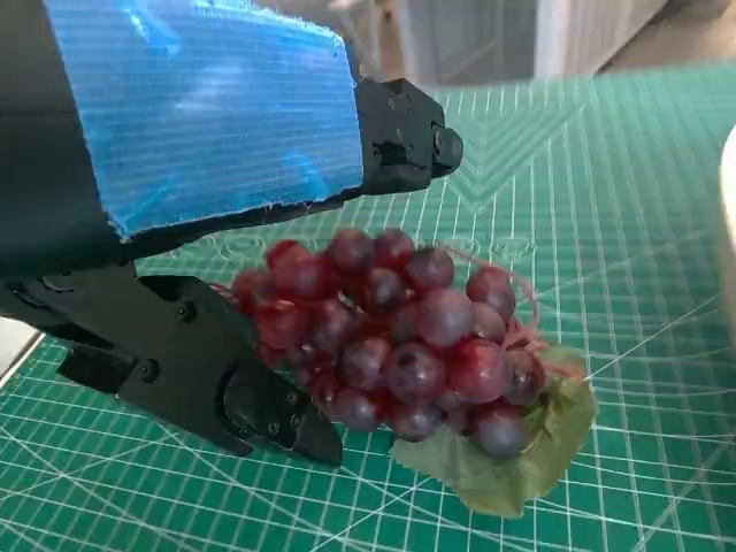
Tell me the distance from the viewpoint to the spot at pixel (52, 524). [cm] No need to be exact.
17 cm
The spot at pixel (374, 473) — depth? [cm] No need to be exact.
16 cm
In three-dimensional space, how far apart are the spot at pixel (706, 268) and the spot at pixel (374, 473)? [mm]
161 mm
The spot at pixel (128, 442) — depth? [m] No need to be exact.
0.19 m
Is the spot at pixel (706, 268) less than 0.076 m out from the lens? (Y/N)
N
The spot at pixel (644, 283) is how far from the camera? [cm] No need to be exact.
19 cm
